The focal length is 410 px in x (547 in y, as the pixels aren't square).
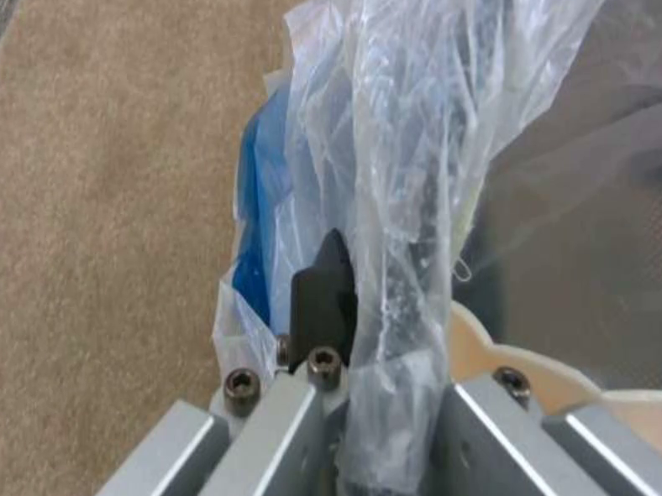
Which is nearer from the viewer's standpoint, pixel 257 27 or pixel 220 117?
pixel 220 117

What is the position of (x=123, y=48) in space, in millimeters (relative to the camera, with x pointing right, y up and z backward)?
(-246, 178, -475)

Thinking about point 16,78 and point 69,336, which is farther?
point 16,78

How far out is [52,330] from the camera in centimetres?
34.2

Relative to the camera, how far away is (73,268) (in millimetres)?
366

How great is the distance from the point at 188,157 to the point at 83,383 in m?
0.201

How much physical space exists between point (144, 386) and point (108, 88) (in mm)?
263

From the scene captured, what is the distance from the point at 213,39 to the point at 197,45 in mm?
23

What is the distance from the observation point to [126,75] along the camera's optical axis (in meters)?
0.462

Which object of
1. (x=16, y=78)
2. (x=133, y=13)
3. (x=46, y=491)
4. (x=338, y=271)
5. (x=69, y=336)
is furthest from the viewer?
(x=133, y=13)

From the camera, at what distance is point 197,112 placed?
0.467m

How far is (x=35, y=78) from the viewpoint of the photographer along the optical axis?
0.431 meters

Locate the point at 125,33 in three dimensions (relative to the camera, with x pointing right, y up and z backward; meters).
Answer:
(-0.248, 0.195, -0.484)

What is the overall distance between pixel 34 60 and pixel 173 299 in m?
0.271

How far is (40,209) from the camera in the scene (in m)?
0.379

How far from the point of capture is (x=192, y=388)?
1.158 ft

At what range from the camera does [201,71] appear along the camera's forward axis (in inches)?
19.36

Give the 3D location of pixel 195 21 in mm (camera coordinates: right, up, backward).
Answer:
(-174, 217, -519)

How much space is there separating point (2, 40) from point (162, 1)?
0.181 meters

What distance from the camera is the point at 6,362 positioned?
1.064 ft

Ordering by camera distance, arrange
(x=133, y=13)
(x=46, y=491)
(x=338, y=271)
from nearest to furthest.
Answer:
1. (x=338, y=271)
2. (x=46, y=491)
3. (x=133, y=13)

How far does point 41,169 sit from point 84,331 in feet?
0.468

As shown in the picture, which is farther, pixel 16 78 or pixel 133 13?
pixel 133 13
